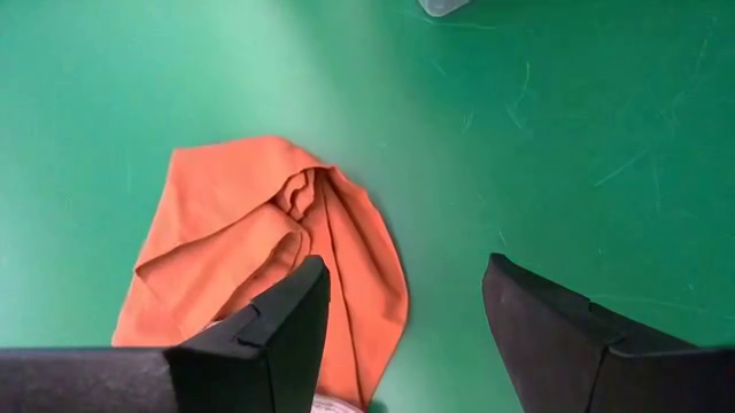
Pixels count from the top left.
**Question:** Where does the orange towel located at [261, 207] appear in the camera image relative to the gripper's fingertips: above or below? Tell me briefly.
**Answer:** The orange towel located at [261, 207] appears above the gripper's fingertips in the camera image.

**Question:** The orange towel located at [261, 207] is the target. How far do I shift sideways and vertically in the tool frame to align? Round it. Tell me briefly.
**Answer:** Go 8 cm to the left and 3 cm down.

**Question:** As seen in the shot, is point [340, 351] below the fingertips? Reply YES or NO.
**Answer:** YES.

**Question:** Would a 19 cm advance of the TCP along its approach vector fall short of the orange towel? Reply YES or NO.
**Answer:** NO

